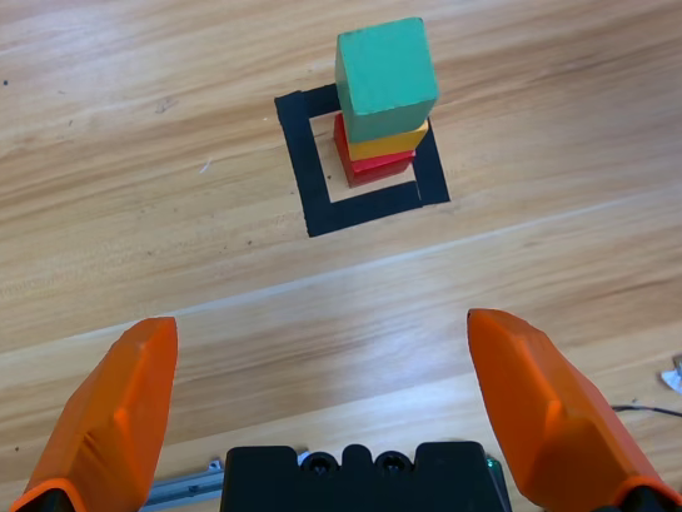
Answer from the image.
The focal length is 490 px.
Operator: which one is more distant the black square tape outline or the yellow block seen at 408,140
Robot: the black square tape outline
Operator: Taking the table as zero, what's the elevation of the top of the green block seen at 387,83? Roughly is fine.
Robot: 120 mm
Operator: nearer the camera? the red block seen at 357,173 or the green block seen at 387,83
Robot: the green block
